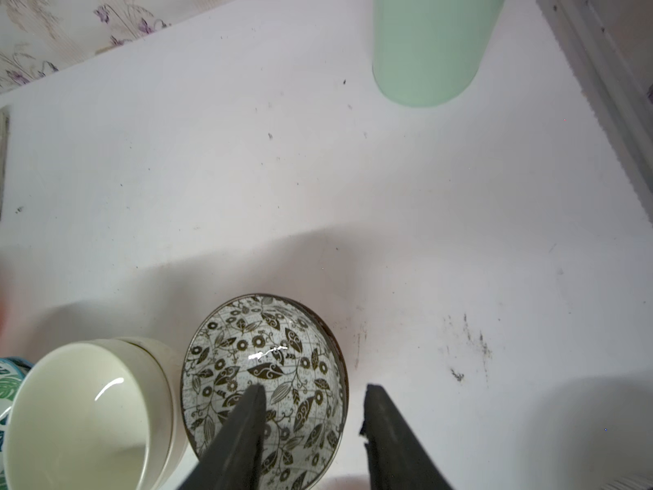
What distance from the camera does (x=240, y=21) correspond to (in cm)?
35.0

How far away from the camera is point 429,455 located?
0.707 ft

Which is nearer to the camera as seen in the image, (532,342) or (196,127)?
(532,342)

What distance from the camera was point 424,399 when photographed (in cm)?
22.4

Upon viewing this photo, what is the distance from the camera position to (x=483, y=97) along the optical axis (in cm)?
27.5

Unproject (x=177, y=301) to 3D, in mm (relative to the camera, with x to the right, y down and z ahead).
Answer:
(-154, 54, 274)

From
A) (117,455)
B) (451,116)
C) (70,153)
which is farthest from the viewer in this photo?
(70,153)

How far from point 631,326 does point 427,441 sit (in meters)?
0.170

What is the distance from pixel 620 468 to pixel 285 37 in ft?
1.547

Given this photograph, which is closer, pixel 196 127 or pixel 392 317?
pixel 392 317

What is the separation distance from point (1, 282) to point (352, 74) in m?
0.484

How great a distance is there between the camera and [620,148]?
0.816 feet

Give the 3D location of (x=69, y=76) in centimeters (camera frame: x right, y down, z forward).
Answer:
(-38.0, -23.0, 38.0)

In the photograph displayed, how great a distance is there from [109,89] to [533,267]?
53.2 cm

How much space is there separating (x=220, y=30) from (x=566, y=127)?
40.0 centimetres

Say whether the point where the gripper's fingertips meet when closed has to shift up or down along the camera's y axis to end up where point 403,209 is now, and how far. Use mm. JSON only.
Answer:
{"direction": "up", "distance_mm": 81}

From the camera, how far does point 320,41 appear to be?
322 millimetres

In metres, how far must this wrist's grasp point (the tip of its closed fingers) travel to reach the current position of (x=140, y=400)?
0.137

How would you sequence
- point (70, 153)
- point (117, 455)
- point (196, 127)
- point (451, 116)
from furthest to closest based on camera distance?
1. point (70, 153)
2. point (196, 127)
3. point (451, 116)
4. point (117, 455)

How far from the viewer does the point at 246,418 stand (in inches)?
3.13

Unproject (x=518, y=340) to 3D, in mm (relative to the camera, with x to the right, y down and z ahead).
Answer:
(149, 69, 224)

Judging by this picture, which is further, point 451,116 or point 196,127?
point 196,127

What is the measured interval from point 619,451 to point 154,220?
438 millimetres

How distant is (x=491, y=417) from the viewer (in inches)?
8.48

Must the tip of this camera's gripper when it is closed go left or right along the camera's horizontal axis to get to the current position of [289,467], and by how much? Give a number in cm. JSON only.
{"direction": "left", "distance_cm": 2.0}

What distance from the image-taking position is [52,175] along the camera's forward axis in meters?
0.343

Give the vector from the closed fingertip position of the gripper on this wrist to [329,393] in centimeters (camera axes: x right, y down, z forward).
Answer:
(0.7, 4.8, 10.1)
